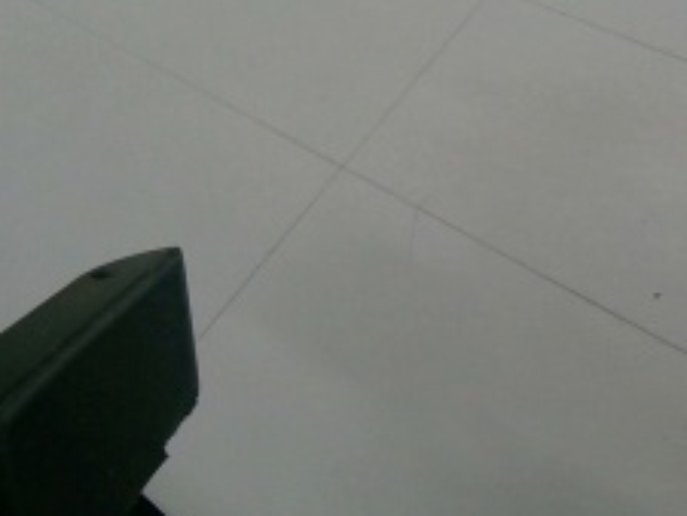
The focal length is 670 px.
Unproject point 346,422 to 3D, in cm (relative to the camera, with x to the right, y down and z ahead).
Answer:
(0.2, 4.5, 18.4)

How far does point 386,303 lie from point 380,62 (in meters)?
0.092

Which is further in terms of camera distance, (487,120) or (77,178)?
(77,178)

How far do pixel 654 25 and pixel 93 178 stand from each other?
20.1cm

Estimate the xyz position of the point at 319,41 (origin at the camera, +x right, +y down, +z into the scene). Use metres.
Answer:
(-0.008, -0.080, 0.247)

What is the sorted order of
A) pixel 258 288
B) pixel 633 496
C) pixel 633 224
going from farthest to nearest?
1. pixel 258 288
2. pixel 633 224
3. pixel 633 496

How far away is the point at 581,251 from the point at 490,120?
56 mm

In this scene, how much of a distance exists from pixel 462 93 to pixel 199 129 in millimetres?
93

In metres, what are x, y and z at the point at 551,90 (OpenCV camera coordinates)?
(0.069, -0.056, 0.213)

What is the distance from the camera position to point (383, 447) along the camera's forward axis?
17.9 centimetres

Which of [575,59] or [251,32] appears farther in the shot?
[251,32]

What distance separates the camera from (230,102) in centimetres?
24.4

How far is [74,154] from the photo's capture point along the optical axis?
0.822 feet

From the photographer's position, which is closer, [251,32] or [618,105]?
[618,105]

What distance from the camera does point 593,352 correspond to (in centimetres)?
17.3

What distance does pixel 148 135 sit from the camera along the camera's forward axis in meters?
0.246

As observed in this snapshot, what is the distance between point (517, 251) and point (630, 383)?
1.94 inches

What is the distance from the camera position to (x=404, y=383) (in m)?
0.184

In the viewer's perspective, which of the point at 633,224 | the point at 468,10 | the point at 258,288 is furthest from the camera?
the point at 468,10

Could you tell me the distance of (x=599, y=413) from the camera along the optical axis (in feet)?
0.545

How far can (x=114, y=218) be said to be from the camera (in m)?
0.234

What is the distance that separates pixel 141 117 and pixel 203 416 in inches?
4.50

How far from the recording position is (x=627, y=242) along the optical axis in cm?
18.3
